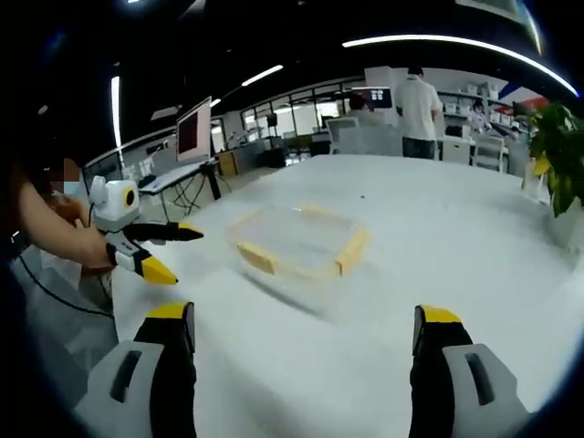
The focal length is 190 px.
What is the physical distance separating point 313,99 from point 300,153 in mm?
1699

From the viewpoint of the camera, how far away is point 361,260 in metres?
0.273

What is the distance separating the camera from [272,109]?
4773mm

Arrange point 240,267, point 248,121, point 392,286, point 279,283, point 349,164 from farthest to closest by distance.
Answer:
point 248,121
point 349,164
point 240,267
point 279,283
point 392,286

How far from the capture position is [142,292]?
26.6cm

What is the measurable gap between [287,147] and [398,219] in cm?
503.3

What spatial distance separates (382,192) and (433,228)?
0.675ft

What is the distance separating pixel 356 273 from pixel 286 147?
5157mm

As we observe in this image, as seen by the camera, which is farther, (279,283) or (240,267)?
(240,267)

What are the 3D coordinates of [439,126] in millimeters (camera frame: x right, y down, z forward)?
(2041, -1397, 2014)

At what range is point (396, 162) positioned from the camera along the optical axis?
77.6cm

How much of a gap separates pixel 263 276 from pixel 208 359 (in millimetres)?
149

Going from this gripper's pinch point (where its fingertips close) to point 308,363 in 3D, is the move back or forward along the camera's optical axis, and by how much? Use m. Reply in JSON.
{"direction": "forward", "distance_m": 0.024}

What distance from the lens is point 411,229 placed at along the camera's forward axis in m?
0.312

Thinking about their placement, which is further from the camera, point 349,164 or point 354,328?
point 349,164

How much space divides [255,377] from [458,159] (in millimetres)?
3076

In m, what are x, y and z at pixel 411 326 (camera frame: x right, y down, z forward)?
(0.121, 0.111, 0.160)

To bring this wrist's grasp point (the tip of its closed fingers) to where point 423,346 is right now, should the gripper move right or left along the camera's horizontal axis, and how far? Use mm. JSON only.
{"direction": "right", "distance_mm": 42}

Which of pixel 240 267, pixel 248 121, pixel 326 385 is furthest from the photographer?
pixel 248 121

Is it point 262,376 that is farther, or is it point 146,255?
point 146,255

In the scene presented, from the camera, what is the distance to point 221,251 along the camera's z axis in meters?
0.359

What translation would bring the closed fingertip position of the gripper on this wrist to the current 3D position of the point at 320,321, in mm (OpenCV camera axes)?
(13, 56, 68)

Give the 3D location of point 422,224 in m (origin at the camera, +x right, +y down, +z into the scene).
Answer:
(0.238, 0.005, 0.318)

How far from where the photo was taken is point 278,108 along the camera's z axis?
16.320ft

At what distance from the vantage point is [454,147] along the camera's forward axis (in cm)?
190.6

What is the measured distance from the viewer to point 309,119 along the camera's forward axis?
495.9 centimetres

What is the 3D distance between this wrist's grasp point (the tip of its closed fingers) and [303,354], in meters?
0.085
